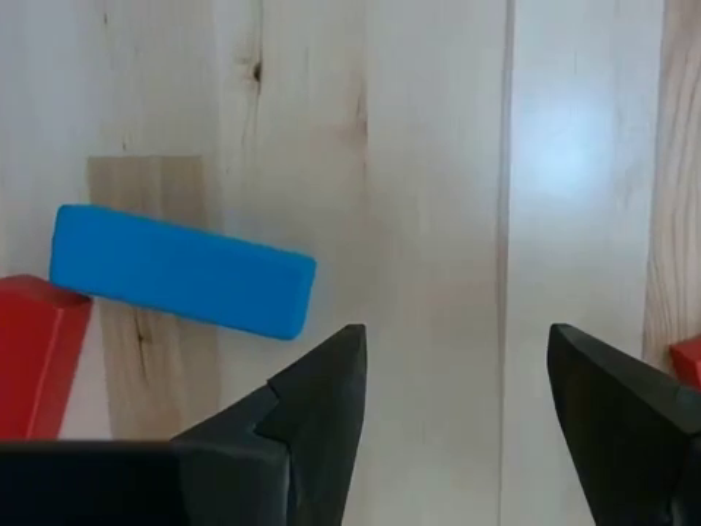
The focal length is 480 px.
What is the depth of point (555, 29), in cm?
13.9
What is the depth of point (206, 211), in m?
0.15
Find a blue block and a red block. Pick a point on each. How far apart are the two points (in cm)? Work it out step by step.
Blue block: at (219, 279), depth ≈ 13.8 cm
Red block: at (34, 314), depth ≈ 14.2 cm
Offset in the image plane ≈ 5.9 cm
Depth offset = 14.2 − 13.8 = 0.4 cm
Distance = √(offset in the image plane² + depth offset²) = √(5.9² + 0.4²) = 5.9 cm
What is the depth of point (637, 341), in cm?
15.1
